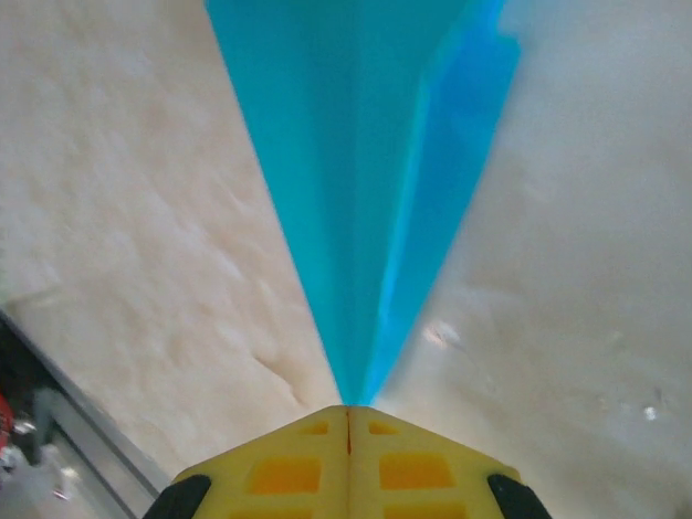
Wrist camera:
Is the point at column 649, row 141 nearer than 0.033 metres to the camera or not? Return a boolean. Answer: false
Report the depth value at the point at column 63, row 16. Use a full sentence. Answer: The distance from the camera to the point at column 63, row 16 comes out to 0.204 metres.
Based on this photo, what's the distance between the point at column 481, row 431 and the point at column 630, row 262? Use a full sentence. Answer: A straight line from the point at column 481, row 431 to the point at column 630, row 262 would be 0.052 metres long.
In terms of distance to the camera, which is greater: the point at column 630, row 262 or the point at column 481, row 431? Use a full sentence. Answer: Depth comparison of the point at column 630, row 262 and the point at column 481, row 431: the farther is the point at column 481, row 431.
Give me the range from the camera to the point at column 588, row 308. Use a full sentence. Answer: The camera sees the point at column 588, row 308 at a depth of 0.088 metres.
